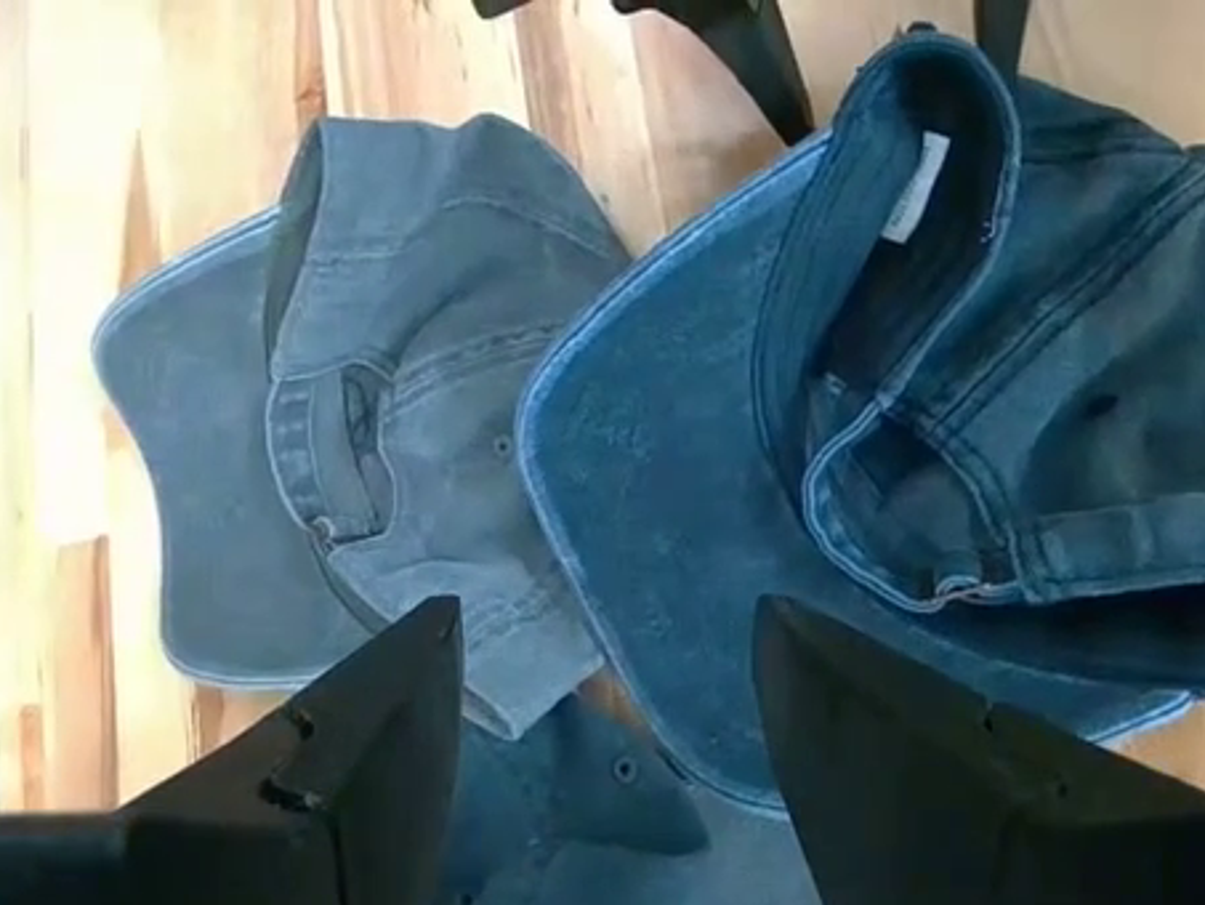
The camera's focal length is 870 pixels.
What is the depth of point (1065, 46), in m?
0.266
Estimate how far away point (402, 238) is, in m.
0.277
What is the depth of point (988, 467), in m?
0.247
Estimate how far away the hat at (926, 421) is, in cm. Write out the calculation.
True span ≈ 16.8 cm
Endpoints: (729, 194), (1177, 711)
Span in the image = sqrt((1177 - 729)^2 + (711 - 194)^2) = 684 px
Distance = focal length * true span / span in the image = 870 * 16.8 / 684 = 21.4 cm
